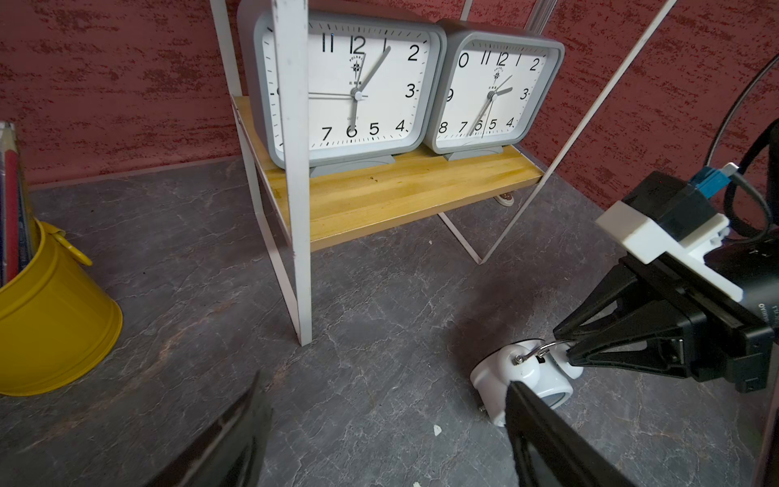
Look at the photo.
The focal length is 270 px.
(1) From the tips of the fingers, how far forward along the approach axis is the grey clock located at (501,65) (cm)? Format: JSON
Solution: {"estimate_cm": 23.8}
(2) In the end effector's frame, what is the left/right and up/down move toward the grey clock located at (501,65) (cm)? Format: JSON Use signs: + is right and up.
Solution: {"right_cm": 10.9, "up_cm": 11.1}
